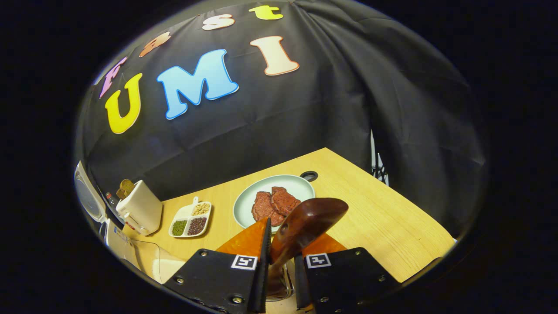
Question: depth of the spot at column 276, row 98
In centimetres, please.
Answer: 54.1 centimetres or so.

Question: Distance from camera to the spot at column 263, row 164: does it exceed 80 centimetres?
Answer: No.

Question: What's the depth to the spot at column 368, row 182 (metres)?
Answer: It's 0.302 metres away.

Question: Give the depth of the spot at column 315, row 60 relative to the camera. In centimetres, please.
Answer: About 50.2 centimetres.

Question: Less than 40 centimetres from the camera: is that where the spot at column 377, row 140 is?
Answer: No.

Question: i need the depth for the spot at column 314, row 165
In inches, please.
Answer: 17.8 inches, roughly.

